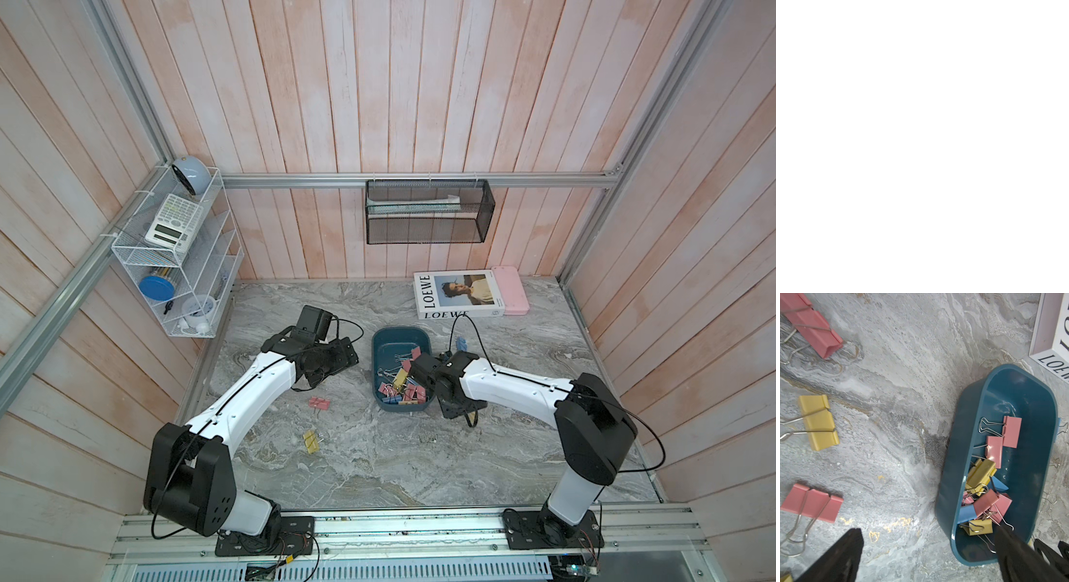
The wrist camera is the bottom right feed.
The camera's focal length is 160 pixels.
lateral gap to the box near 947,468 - Right: 3 cm
